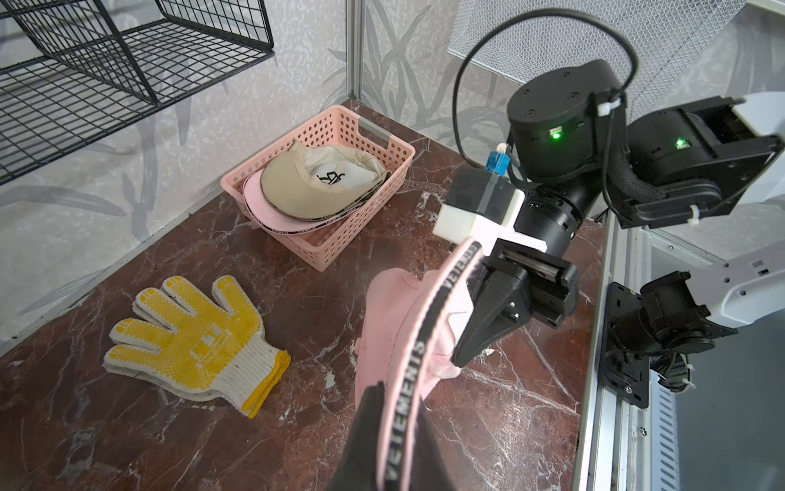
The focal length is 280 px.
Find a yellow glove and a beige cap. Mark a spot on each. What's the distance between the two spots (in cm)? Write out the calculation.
Yellow glove: at (200, 350), depth: about 37.5 cm
Beige cap: at (306, 195), depth: about 44.3 cm
Offset in the image plane: about 24.3 cm
Depth offset = 44.3 - 37.5 = 6.8 cm
Total distance = sqrt(offset in the image plane^2 + depth offset^2) = sqrt(24.3^2 + 6.8^2) = 25.2 cm
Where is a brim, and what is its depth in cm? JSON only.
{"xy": [396, 440], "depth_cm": 6.0}
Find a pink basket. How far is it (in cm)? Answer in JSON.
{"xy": [333, 128], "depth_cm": 61.3}
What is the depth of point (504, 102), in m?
0.636
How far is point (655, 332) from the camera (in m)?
0.392
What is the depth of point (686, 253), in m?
0.608
